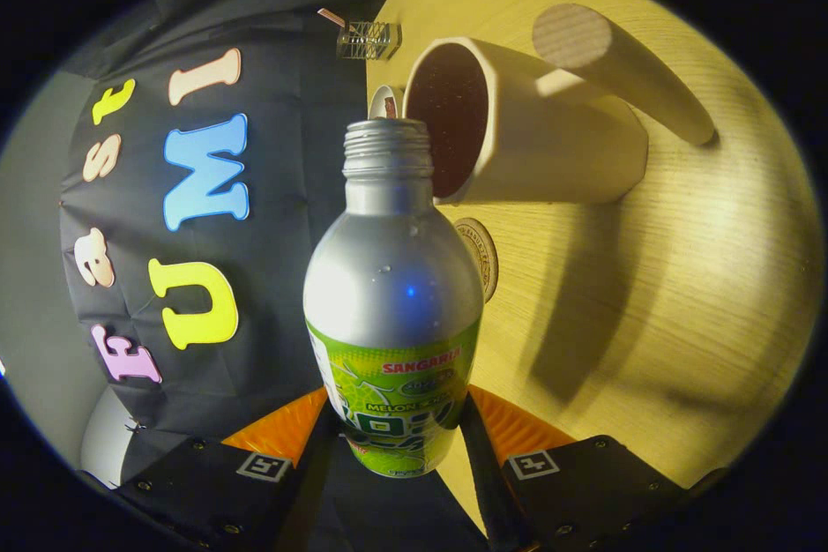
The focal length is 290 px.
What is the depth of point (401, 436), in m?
0.10
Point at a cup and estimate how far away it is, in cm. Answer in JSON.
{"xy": [539, 139], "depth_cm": 8.9}
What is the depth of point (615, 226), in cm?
14.8
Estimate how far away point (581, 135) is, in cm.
9.2
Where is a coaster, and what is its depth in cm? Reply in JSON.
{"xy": [473, 232], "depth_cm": 30.0}
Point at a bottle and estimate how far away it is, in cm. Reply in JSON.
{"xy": [394, 287], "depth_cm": 7.7}
